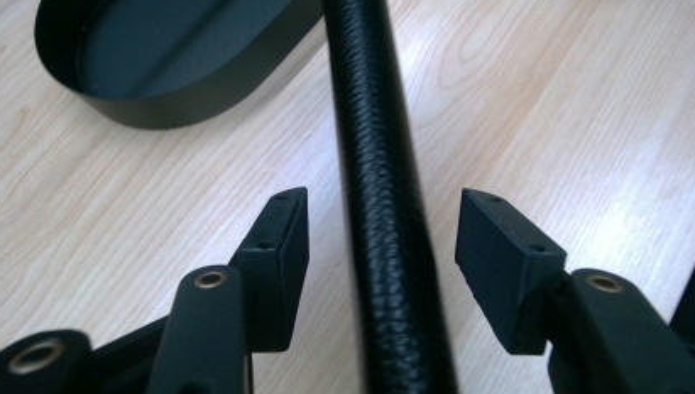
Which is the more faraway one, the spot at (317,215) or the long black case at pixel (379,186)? The spot at (317,215).
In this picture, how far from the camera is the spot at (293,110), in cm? 21.2 cm.
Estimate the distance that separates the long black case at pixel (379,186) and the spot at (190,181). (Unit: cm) 14.5 cm.
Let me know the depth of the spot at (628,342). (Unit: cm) 5.3 cm.
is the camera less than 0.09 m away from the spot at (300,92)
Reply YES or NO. NO.
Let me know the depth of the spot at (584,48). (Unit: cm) 20.2 cm.
